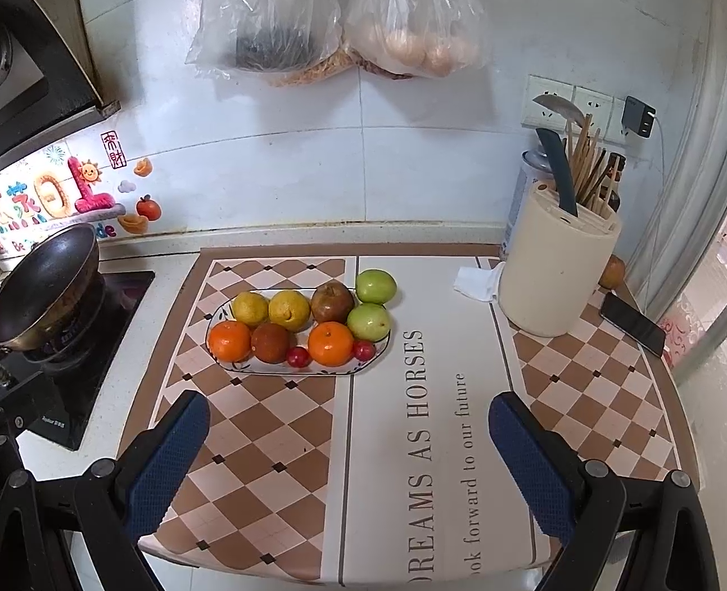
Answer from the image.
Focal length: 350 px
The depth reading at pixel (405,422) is 424 mm.
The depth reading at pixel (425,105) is 476 mm.
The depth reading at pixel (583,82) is 408 mm.
